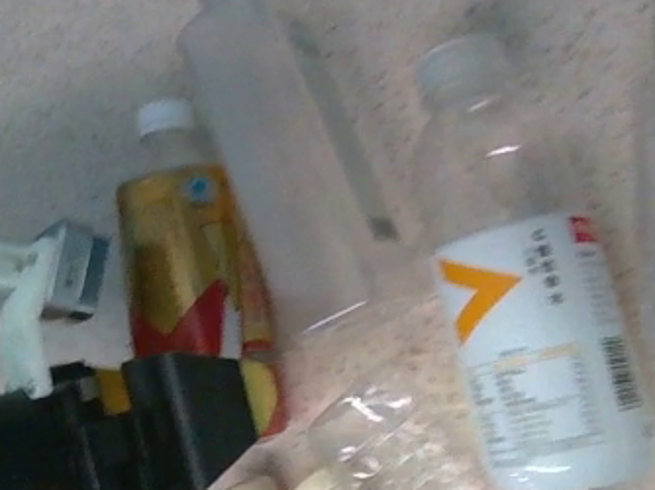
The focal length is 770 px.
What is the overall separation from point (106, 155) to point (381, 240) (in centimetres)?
21.9

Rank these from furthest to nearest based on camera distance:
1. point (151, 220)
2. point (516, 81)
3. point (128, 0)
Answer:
point (128, 0) → point (151, 220) → point (516, 81)

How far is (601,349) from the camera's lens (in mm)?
278

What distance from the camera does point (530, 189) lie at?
0.321m

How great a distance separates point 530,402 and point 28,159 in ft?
1.283

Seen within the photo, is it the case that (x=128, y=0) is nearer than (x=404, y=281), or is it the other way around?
(x=404, y=281)

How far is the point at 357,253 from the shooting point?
33.6 centimetres

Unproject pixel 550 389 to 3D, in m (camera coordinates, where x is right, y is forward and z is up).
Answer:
(0.079, 0.273, -0.052)

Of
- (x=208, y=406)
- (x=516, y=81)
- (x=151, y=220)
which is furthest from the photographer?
(x=151, y=220)

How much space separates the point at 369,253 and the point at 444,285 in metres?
0.047

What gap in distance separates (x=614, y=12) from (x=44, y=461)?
0.300 meters

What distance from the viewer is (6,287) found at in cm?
33.3

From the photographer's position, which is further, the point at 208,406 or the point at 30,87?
the point at 30,87

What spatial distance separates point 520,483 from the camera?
0.914 ft

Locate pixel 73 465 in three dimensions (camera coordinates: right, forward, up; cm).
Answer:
(-10.1, 30.1, -8.8)

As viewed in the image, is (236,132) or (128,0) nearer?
(236,132)

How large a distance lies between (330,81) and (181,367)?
0.556 feet

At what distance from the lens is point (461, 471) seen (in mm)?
349

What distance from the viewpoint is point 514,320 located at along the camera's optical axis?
0.280 metres

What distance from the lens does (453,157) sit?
1.076 feet

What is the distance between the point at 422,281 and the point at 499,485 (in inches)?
4.40

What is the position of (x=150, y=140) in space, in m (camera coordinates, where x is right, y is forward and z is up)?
(-0.094, 0.409, 0.055)

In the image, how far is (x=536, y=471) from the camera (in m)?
0.273
